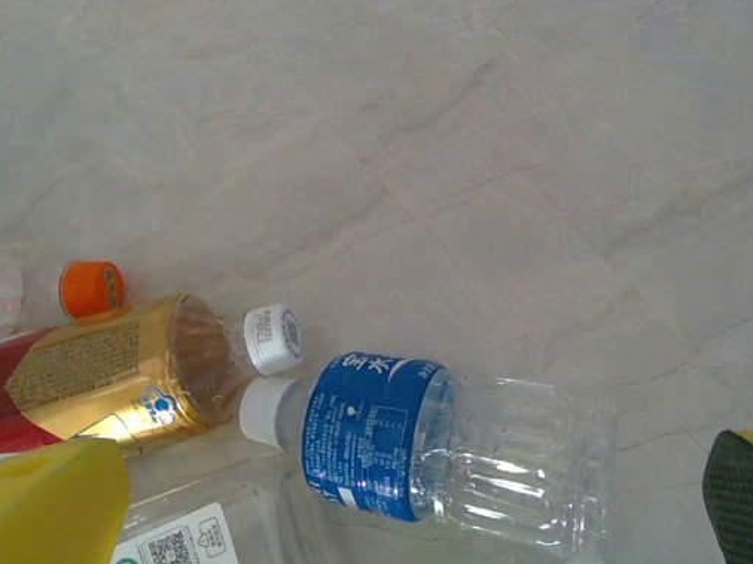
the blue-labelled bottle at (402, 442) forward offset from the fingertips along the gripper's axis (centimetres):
9.4
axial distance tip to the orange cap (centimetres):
19.2
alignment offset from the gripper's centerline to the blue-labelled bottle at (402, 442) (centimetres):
left by 0.3, then down by 8.9
